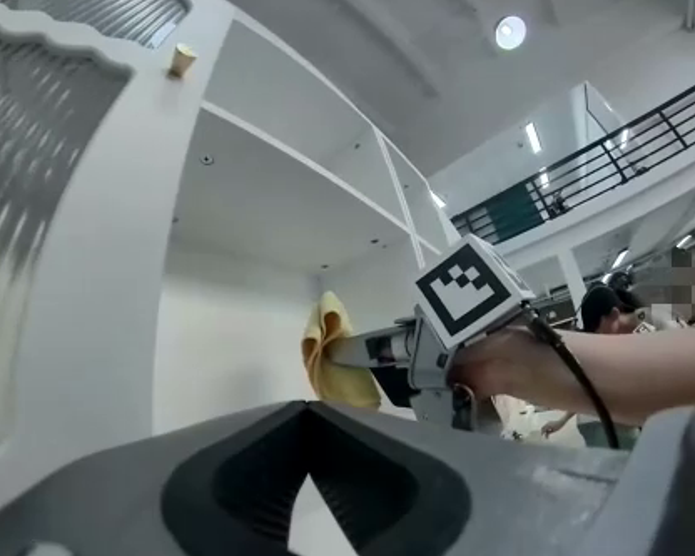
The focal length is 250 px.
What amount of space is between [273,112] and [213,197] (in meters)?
0.320

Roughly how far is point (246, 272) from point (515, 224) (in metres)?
4.297

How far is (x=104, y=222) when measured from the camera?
84mm

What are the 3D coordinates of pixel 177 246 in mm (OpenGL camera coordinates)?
(-271, 52, -346)

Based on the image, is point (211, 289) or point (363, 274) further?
point (363, 274)

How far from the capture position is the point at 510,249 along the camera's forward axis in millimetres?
3523

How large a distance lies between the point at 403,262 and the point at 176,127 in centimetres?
40.0

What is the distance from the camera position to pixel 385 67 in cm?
262.4

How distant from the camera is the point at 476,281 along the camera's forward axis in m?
0.177

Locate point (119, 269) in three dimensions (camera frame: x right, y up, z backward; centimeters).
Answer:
(-10.2, 0.4, -8.6)

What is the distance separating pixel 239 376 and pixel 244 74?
0.556 meters

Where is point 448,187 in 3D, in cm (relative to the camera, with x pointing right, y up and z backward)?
(180.4, 156.8, -426.1)

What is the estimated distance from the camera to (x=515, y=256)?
11.585 ft

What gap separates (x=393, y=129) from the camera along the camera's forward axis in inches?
137.42

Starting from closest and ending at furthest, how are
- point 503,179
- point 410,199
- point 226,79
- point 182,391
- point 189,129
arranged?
point 189,129 < point 182,391 < point 226,79 < point 410,199 < point 503,179

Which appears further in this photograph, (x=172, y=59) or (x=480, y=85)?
(x=480, y=85)

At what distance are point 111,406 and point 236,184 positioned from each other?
266 millimetres

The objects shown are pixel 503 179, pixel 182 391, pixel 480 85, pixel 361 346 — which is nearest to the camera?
pixel 361 346

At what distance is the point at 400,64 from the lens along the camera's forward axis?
8.552 ft

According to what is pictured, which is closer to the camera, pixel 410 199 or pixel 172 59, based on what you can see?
pixel 172 59

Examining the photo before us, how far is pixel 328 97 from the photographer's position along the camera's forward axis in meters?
0.473

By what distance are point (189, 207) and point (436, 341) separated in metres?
0.325

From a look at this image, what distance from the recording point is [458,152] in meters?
4.072
